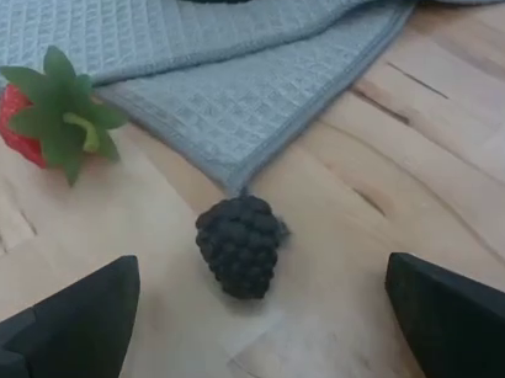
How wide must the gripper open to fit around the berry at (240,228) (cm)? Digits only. 2.2
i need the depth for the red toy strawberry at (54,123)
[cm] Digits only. 12.4
